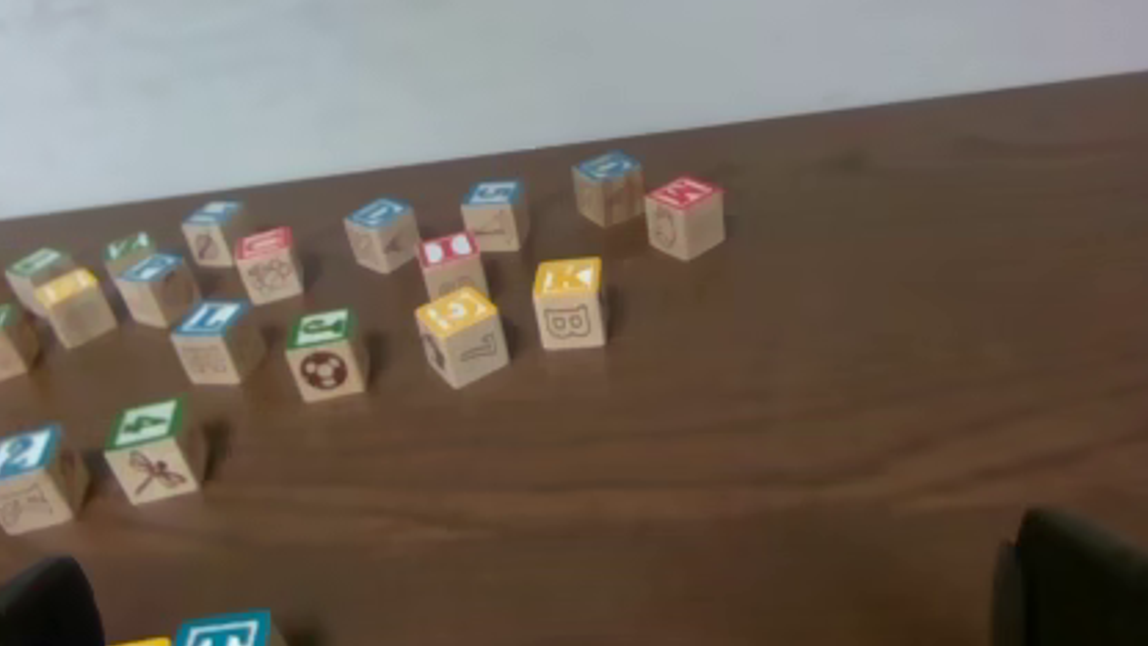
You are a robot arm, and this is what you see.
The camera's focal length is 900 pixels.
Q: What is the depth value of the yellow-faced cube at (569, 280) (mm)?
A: About 413 mm
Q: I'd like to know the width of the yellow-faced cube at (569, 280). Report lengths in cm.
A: About 3.1 cm
